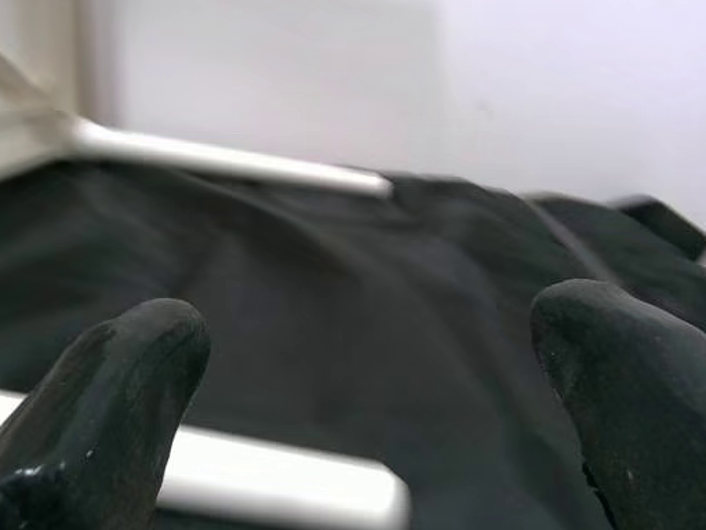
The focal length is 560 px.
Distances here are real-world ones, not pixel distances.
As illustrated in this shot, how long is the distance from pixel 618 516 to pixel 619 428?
0.040ft

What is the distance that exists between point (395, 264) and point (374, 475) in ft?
0.69

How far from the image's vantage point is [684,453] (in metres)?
0.07

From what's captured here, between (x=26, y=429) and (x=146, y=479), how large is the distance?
20mm

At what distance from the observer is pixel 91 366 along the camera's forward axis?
6.8 cm

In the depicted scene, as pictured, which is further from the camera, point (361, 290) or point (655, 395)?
point (361, 290)

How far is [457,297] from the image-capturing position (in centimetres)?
40.3

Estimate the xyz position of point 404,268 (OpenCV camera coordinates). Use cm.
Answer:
(3.8, 0.2, 42.6)

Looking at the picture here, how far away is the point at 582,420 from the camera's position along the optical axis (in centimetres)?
8.8

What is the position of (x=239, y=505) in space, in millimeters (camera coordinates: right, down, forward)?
(-47, 99, 227)

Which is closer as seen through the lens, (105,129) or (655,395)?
(655,395)

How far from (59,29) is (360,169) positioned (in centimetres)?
36.6

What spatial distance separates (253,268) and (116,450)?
1.119 ft

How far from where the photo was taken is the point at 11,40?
1.699 ft

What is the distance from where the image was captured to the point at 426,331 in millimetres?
361

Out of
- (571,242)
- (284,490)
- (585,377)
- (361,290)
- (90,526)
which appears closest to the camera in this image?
(90,526)

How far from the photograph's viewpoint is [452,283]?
41.8 cm

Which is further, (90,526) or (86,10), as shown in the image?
(86,10)

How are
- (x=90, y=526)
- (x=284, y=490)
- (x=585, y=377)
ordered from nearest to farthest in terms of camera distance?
(x=90, y=526) → (x=585, y=377) → (x=284, y=490)

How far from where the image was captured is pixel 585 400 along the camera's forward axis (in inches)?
3.42

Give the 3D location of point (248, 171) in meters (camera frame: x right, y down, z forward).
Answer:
(-0.117, -0.104, 0.618)

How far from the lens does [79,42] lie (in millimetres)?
620

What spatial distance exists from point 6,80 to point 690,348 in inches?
23.95
